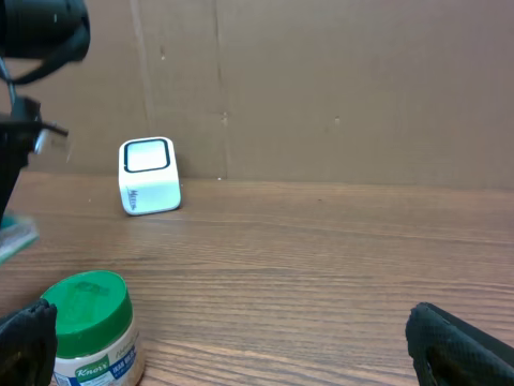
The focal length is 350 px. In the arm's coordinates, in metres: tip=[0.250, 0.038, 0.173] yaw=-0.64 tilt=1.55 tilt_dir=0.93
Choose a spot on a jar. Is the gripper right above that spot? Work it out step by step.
Jar: at (99, 357)
Where the gripper would land: below the picture
Error right in the picture ≈ -0.107 m
Error up in the picture ≈ 0.095 m
Picture right, in the arm's axes = (cos(yaw), sin(yaw)) = (cos(-0.64), sin(-0.64)) = (0.802, -0.597)
Picture up, in the arm's axes = (-sin(yaw), cos(yaw)) = (0.597, 0.802)
Move = error right × picture right + error up × picture up = -0.107 × (0.802, -0.597) + 0.095 × (0.597, 0.802) = (-0.029, 0.140) m
New position = tip + move = (0.250, 0.038) + (-0.029, 0.140) = (0.221, 0.178) m
Length of the move = √((-0.029)² + 0.140²) = 0.143 m
Lined up (within 0.02 m)? 0.143 ≥ 0.02, so no
